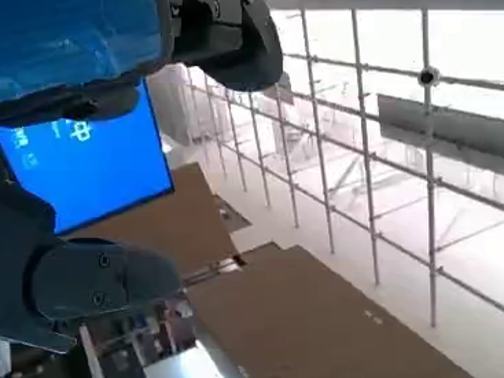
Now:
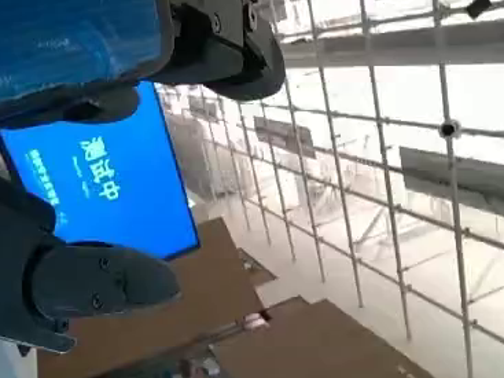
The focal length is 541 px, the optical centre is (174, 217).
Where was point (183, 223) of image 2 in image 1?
[157, 168]
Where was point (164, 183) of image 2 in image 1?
[137, 125]
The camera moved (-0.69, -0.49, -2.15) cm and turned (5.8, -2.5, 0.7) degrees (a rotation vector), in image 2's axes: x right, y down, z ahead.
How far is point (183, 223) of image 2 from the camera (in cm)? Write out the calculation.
In image 1: (157, 168)
Lens distortion: small
Corrected for the turn = (157, 168) rotated by (-5.8, 2.5, -0.7) degrees = (180, 223)
Disparity in x = 180 − 183 = -3 px, too small to triangulate
Depth by eye ≈ 127.4 cm
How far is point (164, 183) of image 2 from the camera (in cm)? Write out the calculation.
In image 1: (137, 125)
Lens distortion: small
Corrected for the turn = (137, 125) rotated by (-5.8, 2.5, -0.7) degrees = (160, 181)
Disparity in x = 160 − 164 = -4 px, too small to triangulate
Depth by eye ≈ 123.5 cm
